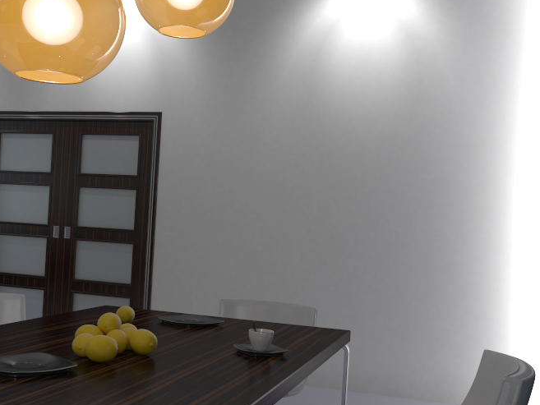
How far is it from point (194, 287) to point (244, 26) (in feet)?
6.85

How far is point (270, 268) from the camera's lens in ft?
18.4

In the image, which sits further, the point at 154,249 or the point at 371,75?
the point at 154,249

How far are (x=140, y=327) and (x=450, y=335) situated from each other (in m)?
3.13

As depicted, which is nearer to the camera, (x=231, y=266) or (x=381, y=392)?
(x=381, y=392)

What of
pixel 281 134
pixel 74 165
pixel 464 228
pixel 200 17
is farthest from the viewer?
pixel 74 165

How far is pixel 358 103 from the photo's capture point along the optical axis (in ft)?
18.0

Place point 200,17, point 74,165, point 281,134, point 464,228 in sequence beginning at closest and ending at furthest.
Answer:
point 200,17
point 464,228
point 281,134
point 74,165

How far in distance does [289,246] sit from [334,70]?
137 centimetres

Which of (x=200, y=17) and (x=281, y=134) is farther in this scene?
(x=281, y=134)

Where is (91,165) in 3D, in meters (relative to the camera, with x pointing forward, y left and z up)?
(6.10, 1.51, 0.31)

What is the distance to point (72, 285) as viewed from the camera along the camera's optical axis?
6.08 m

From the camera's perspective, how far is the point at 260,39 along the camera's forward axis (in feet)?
18.7

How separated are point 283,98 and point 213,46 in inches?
28.6

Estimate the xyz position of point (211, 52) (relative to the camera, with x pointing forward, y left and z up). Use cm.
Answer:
(581, 47, 119)

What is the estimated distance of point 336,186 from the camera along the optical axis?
217 inches

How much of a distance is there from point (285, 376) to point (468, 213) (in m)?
3.55

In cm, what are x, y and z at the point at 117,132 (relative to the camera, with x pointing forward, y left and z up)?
(602, 127, 58)

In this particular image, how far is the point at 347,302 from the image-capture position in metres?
5.44

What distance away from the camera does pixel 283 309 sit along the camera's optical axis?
3685 mm

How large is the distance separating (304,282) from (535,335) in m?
1.64

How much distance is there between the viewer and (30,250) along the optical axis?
6.22 metres

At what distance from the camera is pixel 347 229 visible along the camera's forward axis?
546cm
